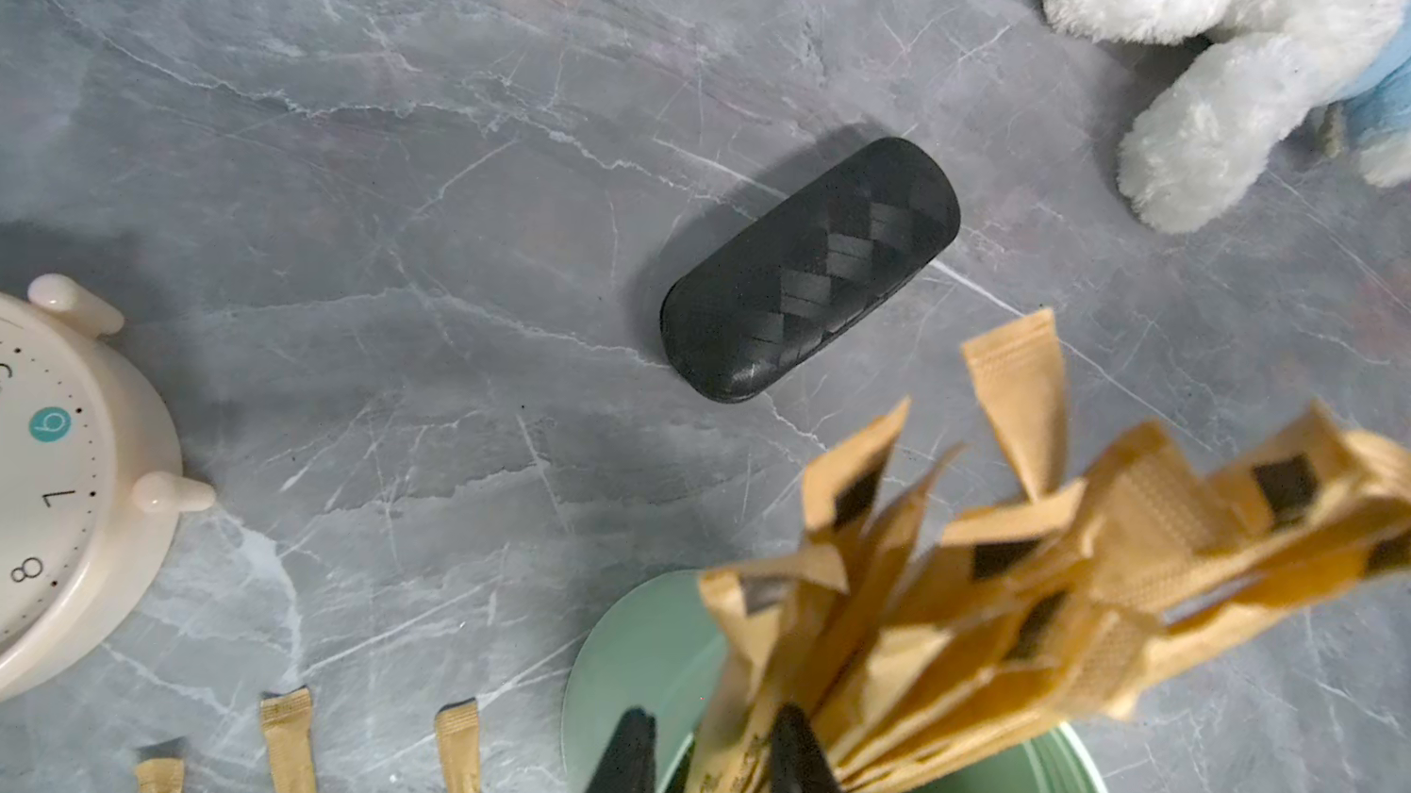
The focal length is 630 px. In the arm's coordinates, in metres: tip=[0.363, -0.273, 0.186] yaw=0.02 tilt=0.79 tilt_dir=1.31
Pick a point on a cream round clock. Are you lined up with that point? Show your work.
Cream round clock: at (19, 488)
Spot straight below the gripper: (610, 643)
Offset right in the image ≈ -0.180 m
Offset up in the image ≈ 0.047 m
Image right, in the arm's axes = (cos(yaw), sin(yaw)) = (cos(0.02), sin(0.02)) = (1.000, 0.020)
Image up, in the arm's axes = (-sin(yaw), cos(yaw)) = (-0.020, 1.000)
Move = offset right · image right + offset up · image up = -0.180 · (1.000, 0.020) + 0.047 · (-0.020, 1.000) = (-0.181, 0.043) m
New position = tip + move = (0.363, -0.273) + (-0.181, 0.043) = (0.182, -0.230) m
Distance to move = √((-0.181)² + 0.043²) = 0.186 m
Lined up (within 0.02 m)? 0.186 ≥ 0.02, so no
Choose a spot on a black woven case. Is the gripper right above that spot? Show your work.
Black woven case: at (823, 256)
Spot straight below the gripper: (610, 643)
Offset right in the image ≈ 0.081 m
Offset up in the image ≈ 0.145 m
Image right, in the arm's axes = (cos(yaw), sin(yaw)) = (cos(0.02), sin(0.02)) = (1.000, 0.020)
Image up, in the arm's axes = (-sin(yaw), cos(yaw)) = (-0.020, 1.000)
Move = offset right · image right + offset up · image up = 0.081 · (1.000, 0.020) + 0.145 · (-0.020, 1.000) = (0.078, 0.147) m
New position = tip + move = (0.363, -0.273) + (0.078, 0.147) = (0.441, -0.126) m
Distance to move = √(0.078² + 0.147²) = 0.166 m
Lined up (within 0.02 m)? 0.166 ≥ 0.02, so no
